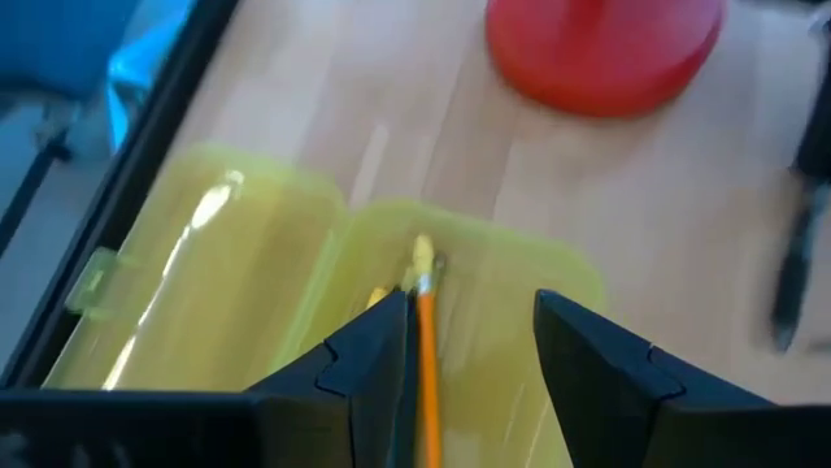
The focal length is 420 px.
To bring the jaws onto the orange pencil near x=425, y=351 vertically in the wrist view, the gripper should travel 86mm down.
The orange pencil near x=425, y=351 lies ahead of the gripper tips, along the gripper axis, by 105mm.
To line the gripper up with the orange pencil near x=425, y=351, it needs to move 7mm left.
